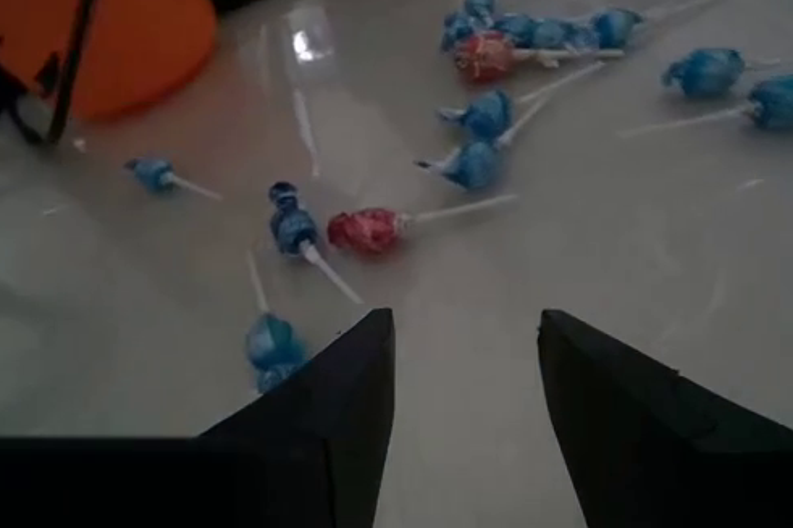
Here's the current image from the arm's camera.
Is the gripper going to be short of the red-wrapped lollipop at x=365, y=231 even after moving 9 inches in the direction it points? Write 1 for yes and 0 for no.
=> 0
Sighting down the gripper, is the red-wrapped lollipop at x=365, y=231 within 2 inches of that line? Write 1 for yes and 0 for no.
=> 1
